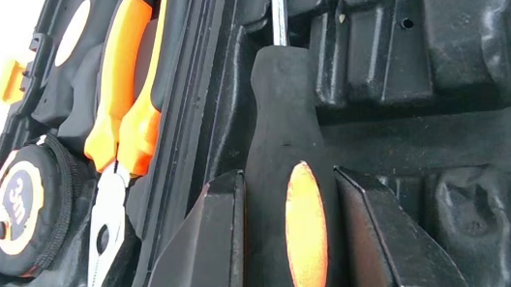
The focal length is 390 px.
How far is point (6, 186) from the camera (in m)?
0.175
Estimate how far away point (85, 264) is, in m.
0.146
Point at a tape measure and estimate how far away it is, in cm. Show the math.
Pixel: (40, 178)
Endpoints: (4, 274), (57, 140)
Size in pixels = sqrt((57 - 4)^2 + (274 - 140)^2) = 144 px
Physical size: about 6.2 cm
Distance = focal length * physical size / size in pixels = 390 * 6.2 / 144 = 16.8 cm
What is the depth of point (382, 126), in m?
0.113
